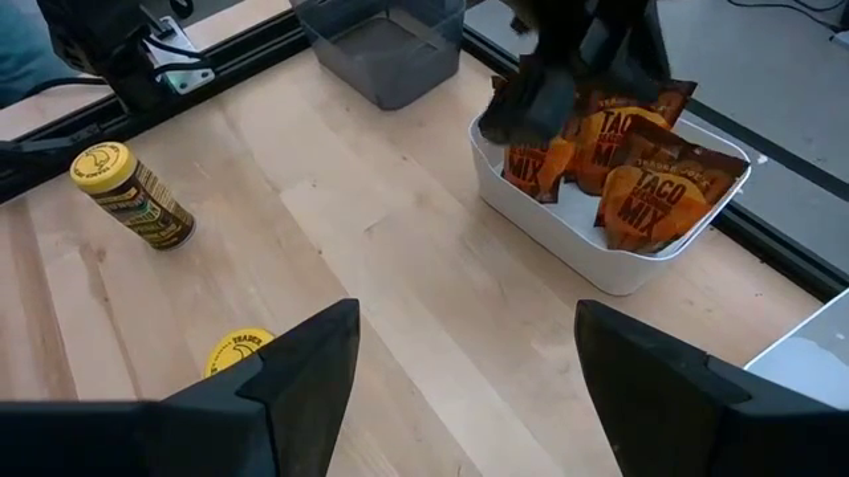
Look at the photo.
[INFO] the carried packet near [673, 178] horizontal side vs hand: right
